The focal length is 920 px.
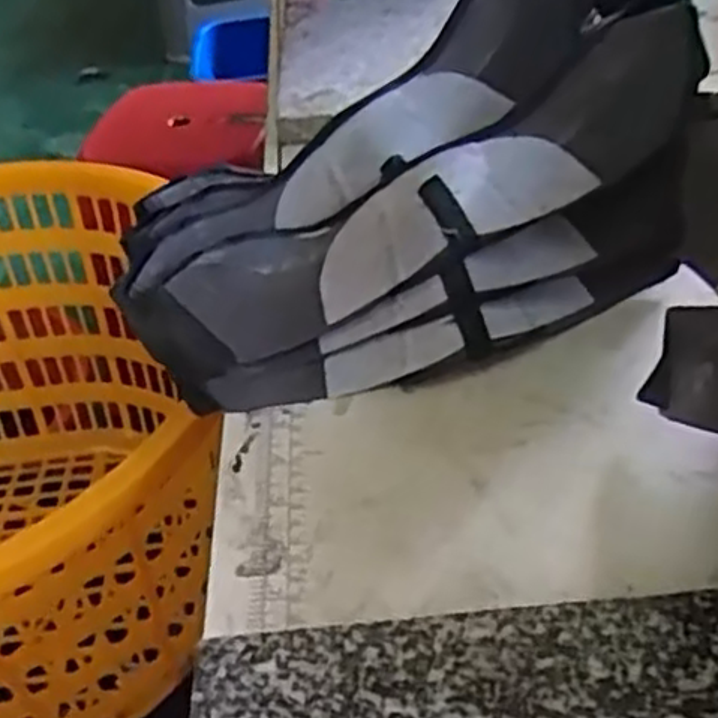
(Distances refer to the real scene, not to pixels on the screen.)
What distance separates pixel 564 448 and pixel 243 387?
174mm

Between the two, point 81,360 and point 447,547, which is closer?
point 447,547

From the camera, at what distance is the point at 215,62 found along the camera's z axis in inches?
71.82

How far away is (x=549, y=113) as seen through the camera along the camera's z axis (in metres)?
0.469

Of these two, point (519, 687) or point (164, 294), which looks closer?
point (519, 687)

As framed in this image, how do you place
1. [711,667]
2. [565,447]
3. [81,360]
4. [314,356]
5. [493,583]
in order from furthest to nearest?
[81,360] → [314,356] → [565,447] → [493,583] → [711,667]

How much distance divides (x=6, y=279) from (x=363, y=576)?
1.985ft

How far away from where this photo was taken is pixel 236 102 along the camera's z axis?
4.788 feet

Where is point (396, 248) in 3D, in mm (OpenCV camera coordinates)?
(19, -57, 473)

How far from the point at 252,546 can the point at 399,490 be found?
0.073 meters

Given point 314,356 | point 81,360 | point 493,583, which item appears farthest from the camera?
point 81,360

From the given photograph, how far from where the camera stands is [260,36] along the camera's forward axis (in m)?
1.694

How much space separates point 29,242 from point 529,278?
1.801 feet

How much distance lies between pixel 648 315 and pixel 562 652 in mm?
218

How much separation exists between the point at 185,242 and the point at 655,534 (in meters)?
0.295

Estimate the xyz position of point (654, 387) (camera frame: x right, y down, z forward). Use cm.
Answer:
(13.7, 1.3, 42.9)

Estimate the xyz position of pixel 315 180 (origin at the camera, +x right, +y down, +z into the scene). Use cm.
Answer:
(-2.5, -10.2, 52.6)

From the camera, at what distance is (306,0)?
0.985 metres

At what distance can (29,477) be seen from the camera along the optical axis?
937 millimetres

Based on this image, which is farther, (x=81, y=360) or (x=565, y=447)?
(x=81, y=360)

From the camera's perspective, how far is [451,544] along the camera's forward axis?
1.366ft

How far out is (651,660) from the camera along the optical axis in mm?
344

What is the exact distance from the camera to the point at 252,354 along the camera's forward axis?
49.9 cm
